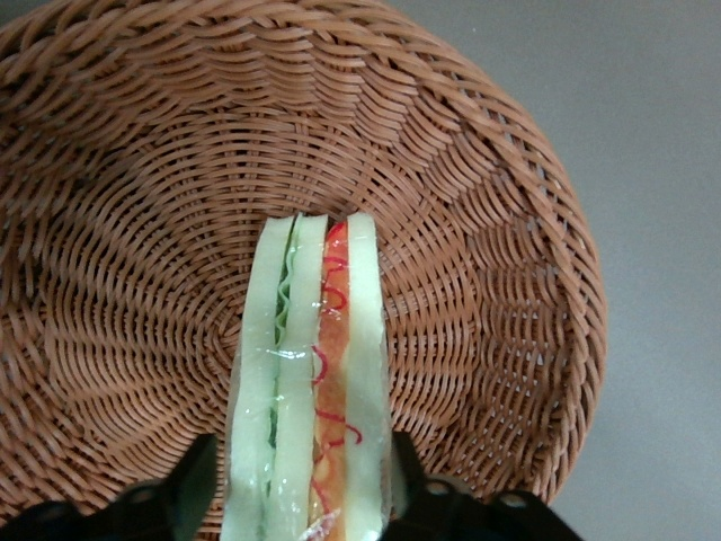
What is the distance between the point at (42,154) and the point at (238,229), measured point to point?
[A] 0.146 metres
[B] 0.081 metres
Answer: B
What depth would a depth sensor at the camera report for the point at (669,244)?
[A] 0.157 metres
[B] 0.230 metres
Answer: B
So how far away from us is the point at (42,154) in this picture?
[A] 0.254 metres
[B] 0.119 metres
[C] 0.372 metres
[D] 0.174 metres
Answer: D
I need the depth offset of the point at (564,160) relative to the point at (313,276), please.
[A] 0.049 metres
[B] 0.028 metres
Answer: A
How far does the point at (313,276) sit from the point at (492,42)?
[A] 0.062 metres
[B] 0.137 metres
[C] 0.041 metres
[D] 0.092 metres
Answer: B
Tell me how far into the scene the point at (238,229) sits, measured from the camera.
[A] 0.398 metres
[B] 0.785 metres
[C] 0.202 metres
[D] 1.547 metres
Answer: C
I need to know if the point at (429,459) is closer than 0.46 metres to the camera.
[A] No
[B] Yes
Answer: B
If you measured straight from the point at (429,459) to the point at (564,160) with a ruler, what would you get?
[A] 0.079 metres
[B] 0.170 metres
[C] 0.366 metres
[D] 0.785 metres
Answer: B
